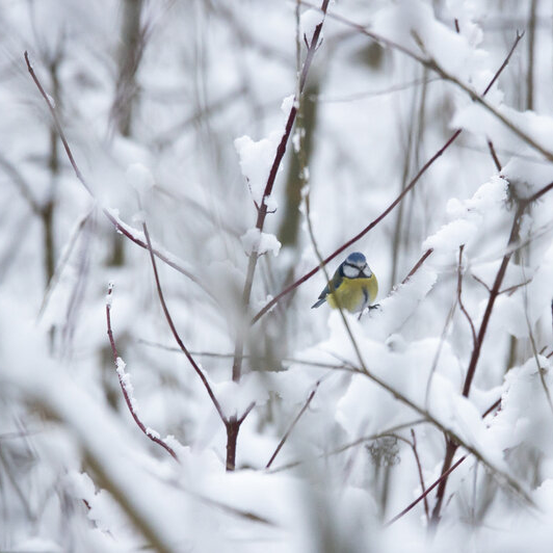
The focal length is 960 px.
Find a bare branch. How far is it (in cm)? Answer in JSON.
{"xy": [175, 331], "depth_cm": 114.0}
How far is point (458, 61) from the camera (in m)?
1.099
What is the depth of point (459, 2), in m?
1.229
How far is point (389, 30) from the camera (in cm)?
106.7
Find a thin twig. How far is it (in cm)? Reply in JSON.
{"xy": [388, 208], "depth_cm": 113.3}
